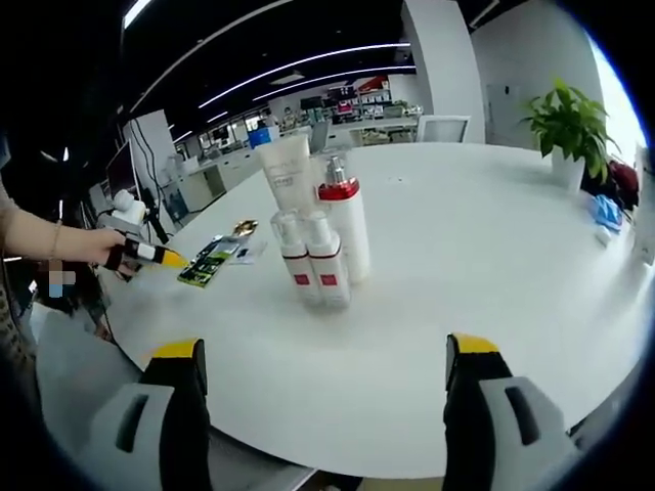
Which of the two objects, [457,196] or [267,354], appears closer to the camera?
[267,354]

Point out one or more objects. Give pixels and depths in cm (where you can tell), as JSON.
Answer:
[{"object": "red collar", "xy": [339, 190], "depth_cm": 20.5}, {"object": "white tube", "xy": [290, 168], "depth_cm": 21.3}, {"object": "potted plant", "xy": [568, 123]}, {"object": "packet", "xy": [210, 262], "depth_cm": 40.2}]

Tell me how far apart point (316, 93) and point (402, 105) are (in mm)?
2264

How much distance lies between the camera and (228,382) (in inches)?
7.19

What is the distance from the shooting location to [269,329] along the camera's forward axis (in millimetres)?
238

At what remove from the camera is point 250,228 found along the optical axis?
484 mm

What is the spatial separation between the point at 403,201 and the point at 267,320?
1.162ft

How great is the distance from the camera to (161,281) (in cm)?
38.7

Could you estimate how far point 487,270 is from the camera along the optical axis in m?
0.23

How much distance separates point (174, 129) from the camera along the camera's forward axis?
4.02m

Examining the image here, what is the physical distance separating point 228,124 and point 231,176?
3119mm

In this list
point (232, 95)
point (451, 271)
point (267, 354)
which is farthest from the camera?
point (232, 95)

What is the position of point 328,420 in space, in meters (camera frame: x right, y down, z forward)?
(0.003, 0.150, 0.139)

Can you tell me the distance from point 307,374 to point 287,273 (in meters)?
0.17

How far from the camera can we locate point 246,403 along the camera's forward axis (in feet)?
0.53

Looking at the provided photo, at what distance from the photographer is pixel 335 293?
22.4 cm

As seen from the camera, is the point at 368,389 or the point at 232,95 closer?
the point at 368,389

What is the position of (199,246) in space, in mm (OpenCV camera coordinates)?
(-322, 2, 485)
